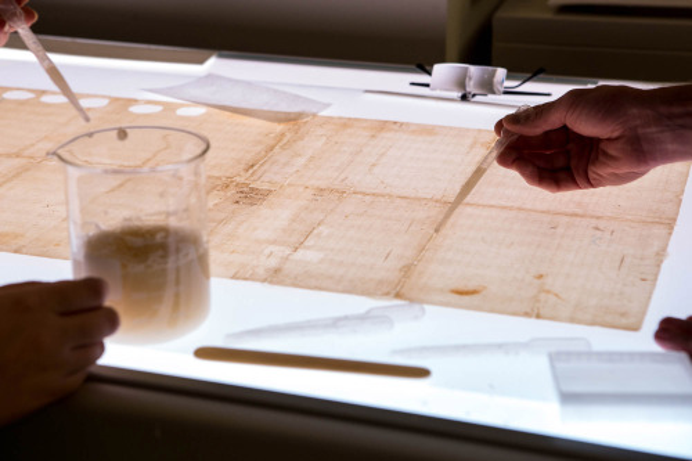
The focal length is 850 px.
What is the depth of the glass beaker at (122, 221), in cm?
77.2
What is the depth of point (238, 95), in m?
1.475
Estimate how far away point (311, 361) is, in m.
0.792
